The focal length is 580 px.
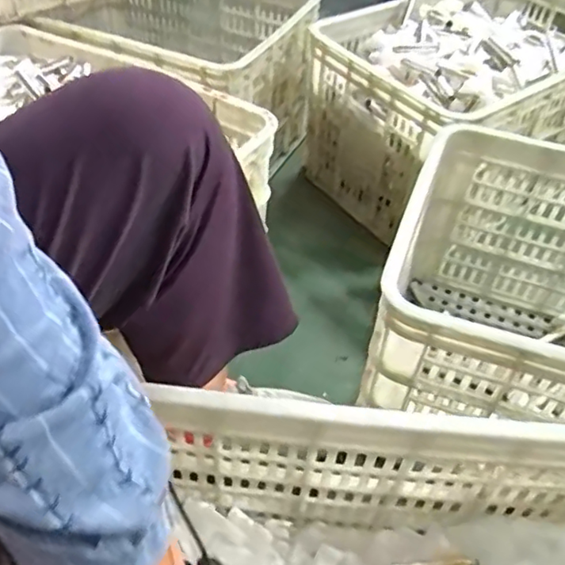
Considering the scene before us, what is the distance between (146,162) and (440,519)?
449 millimetres

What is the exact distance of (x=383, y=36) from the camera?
0.981m

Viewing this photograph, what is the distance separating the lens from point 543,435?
455 millimetres

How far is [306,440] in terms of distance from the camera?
1.550 ft

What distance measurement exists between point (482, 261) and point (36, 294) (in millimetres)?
736

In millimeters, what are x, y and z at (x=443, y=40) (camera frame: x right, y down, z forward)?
(263, -396, 959)

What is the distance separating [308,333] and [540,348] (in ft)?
1.391

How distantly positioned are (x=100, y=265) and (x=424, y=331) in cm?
31.0

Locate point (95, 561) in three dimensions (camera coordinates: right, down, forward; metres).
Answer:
(-0.107, 0.159, 0.323)

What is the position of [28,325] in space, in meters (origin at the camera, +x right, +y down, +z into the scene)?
(-0.119, 0.020, 0.264)

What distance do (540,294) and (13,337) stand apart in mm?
794

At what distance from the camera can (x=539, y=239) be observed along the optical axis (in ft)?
2.669

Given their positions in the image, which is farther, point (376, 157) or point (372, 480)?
point (376, 157)

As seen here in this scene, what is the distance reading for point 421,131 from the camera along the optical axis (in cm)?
83.3

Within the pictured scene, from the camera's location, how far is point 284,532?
1.889ft

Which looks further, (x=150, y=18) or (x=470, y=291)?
(x=150, y=18)

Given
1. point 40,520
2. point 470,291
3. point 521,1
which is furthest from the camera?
point 521,1

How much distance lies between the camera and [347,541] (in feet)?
1.910

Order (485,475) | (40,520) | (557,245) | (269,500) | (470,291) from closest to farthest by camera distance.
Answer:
(40,520) → (485,475) → (269,500) → (557,245) → (470,291)

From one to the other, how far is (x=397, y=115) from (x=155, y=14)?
2.067 ft

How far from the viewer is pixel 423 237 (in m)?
0.895

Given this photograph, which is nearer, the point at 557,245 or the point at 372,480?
the point at 372,480

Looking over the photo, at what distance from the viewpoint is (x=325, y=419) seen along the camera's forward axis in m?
0.456
